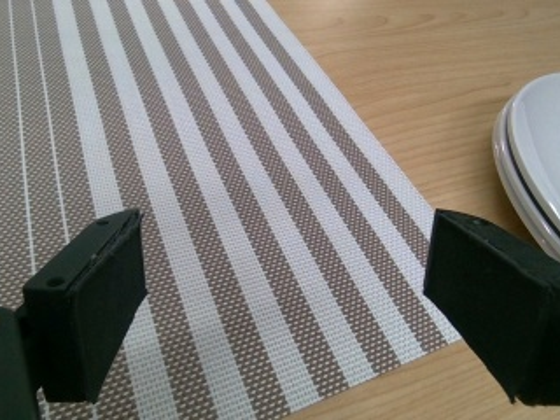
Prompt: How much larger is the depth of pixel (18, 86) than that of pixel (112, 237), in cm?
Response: 10.6

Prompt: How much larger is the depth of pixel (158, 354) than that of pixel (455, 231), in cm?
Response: 3.6

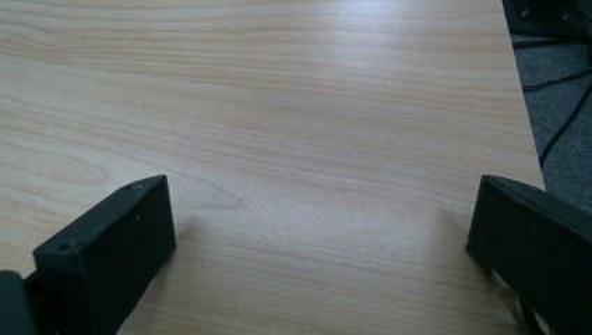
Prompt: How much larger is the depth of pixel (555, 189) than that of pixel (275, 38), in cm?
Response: 73.7

